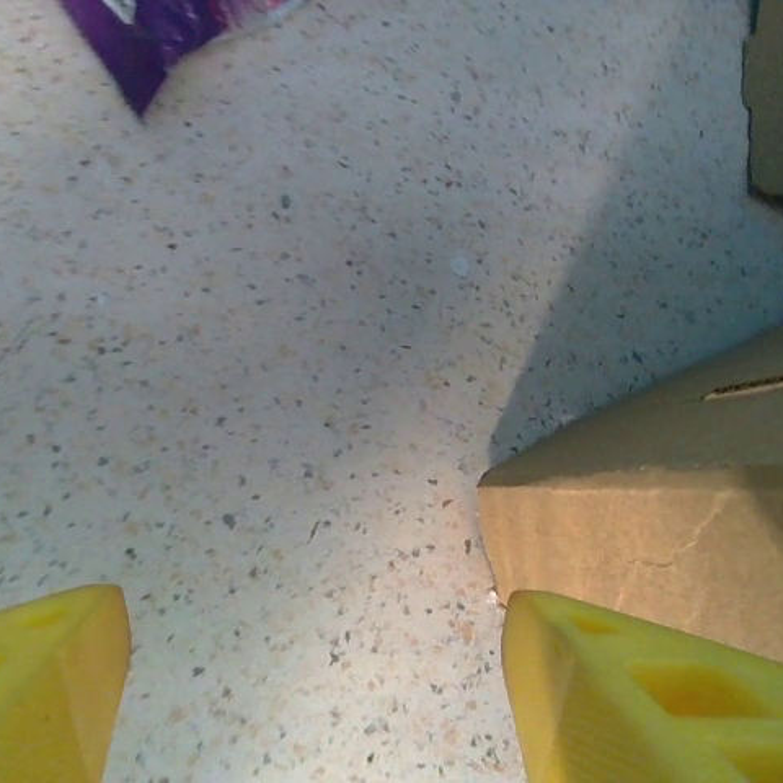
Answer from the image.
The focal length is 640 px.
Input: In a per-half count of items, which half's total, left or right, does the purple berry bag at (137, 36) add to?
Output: left
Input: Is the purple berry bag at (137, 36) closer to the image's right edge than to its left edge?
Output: no
